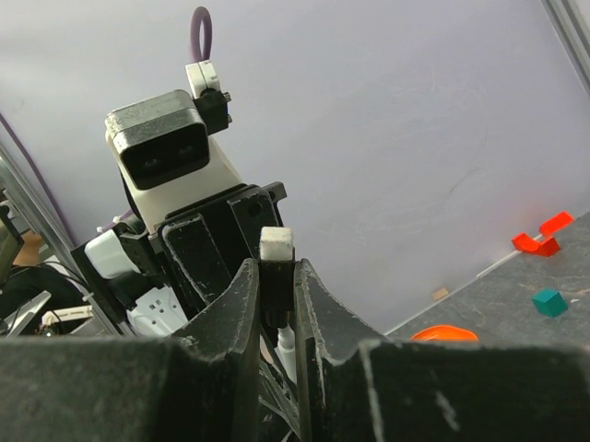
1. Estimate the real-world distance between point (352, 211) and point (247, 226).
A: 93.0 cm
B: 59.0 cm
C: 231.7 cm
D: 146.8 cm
B: 59.0 cm
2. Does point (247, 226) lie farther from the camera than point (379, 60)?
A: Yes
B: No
B: No
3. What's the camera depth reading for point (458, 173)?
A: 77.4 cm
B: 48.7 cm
A: 77.4 cm
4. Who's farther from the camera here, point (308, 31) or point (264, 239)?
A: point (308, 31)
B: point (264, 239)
A: point (308, 31)
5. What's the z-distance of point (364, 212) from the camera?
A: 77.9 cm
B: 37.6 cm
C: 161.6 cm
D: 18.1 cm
A: 77.9 cm
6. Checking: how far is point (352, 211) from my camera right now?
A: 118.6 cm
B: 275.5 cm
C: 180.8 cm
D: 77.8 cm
D: 77.8 cm
